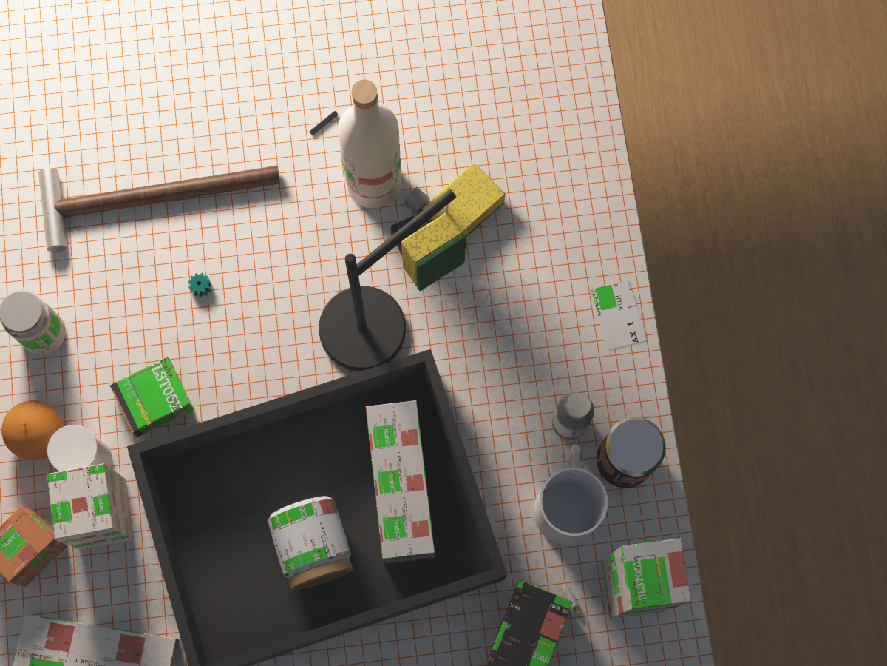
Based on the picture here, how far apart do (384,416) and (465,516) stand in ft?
0.56

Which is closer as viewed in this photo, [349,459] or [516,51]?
[349,459]

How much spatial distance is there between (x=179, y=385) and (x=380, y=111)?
1.461ft

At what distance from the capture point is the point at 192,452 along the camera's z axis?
1849 millimetres

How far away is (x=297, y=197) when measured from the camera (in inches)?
76.41

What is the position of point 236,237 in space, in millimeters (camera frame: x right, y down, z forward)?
(-281, -130, 1926)

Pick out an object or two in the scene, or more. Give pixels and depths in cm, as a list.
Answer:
- bottle [573,416]: 175.8 cm

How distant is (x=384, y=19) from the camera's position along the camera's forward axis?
2.01m

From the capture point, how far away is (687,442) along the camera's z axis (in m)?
2.55

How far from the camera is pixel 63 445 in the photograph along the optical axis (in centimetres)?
176.2

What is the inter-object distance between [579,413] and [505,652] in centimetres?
30.4

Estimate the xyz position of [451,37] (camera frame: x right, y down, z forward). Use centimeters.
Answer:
(1.1, -41.6, 200.2)

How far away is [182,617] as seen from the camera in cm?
172.6

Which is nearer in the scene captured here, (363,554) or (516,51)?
(363,554)

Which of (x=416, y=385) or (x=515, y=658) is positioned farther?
(x=416, y=385)

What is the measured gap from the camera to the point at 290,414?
72.74 inches

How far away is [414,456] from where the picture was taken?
178.3 cm

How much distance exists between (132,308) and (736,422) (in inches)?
45.96
